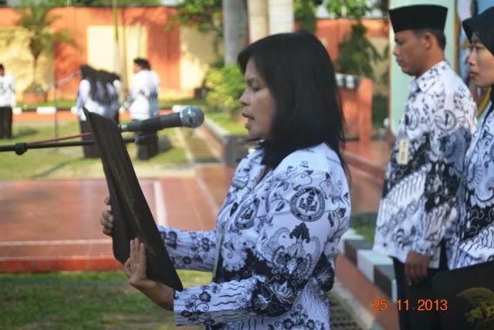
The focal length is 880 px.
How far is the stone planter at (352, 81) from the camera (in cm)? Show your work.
Edge pixels: (352, 75), (352, 89)
True size across the view ≈ 27.8 cm
Size in pixels = 89 − 75 = 14 px
Depth = focal length × true size ÷ size in pixels = 880 × 27.8 ÷ 14 = 1747.4 cm
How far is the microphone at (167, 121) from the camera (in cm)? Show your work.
Edge pixels: (119, 125), (204, 118)
True size across the view ≈ 25.7 cm
Size in pixels = √((204 − 119)² + (125 − 118)²) = 85 px
Depth = focal length × true size ÷ size in pixels = 880 × 25.7 ÷ 85 = 266.1 cm
